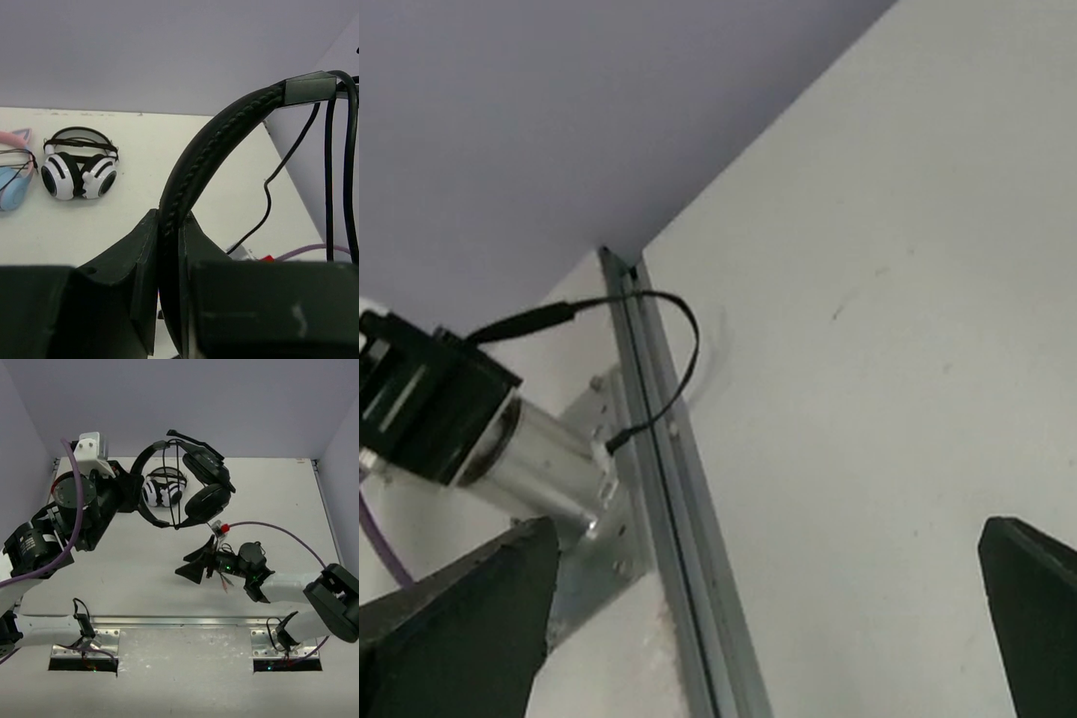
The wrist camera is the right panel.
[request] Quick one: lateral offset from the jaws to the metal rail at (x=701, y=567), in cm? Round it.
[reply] Left: 4 cm
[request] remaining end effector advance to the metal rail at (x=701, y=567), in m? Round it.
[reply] 0.13 m
